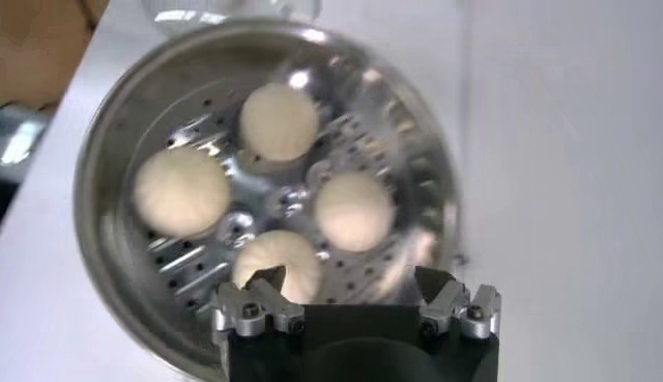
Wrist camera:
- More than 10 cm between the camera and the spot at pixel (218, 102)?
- yes
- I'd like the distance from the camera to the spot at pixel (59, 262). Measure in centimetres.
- 39.2 cm
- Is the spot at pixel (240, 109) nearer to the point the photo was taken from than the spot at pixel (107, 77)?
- yes
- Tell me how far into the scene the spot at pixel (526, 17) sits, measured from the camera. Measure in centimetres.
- 74.2 cm
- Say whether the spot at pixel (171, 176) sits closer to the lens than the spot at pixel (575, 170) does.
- yes
